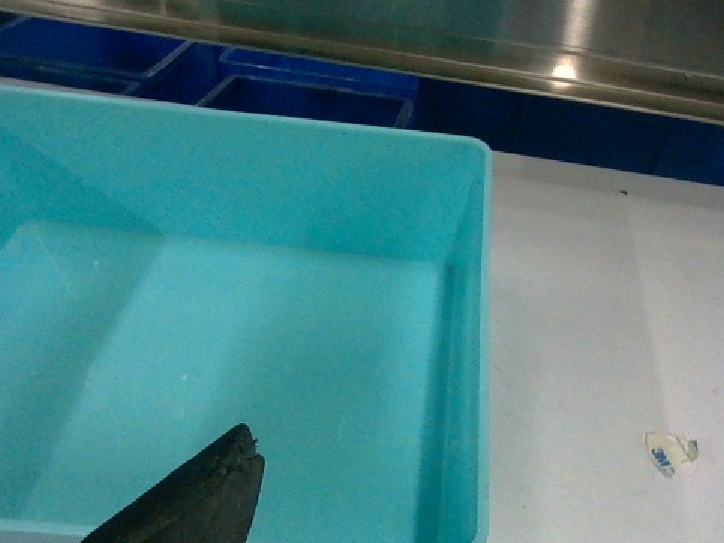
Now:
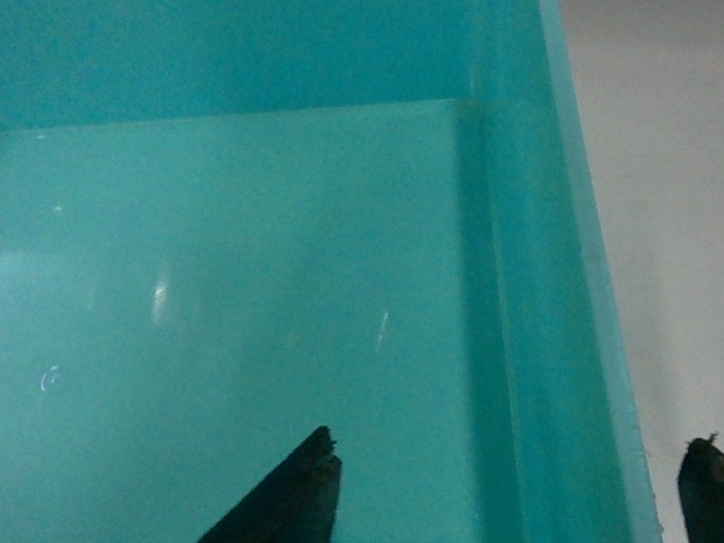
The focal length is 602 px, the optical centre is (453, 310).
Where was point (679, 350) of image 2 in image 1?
[569, 362]
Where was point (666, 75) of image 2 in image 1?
[568, 232]
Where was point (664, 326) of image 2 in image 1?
[562, 351]
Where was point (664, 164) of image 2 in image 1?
[565, 275]
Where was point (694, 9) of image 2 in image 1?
[585, 200]
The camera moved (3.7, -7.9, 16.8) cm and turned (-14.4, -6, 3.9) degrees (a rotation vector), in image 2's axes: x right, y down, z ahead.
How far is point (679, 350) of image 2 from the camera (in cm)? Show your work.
Same point in image 1: (569, 362)
Lens distortion: small
Corrected for the turn = (569, 362) rotated by (14.4, 6, -3.9) degrees = (636, 198)
Parallax in y = 198 − 350 = -152 px
Pixels from centre = 198 − 310 = -112 px
Depth = (focal length × move down − pixels from centre × move ahead) ÷ parallax = (602 × (-7.9) − (-112) × 16.8) ÷ (-152) = (-4755.8 − (-1881.6)) ÷ (-152) = -2874.2 ÷ (-152) = 18.9 cm
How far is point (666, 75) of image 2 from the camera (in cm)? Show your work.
Same point in image 1: (568, 232)
Lens distortion: small
Corrected for the turn = (568, 232) rotated by (14.4, 6, -3.9) degrees = (634, 54)
Parallax in x = 634 − 666 = -32 px
Pixels from centre = 634 − 453 = 181 px
Depth = (focal length × move right − pixels from centre × move ahead) ÷ parallax = (602 × 3.7 − 181 × 16.8) ÷ (-32) = (2227.4 − 3040.8) ÷ (-32) = -813.4 ÷ (-32) = 25.4 cm
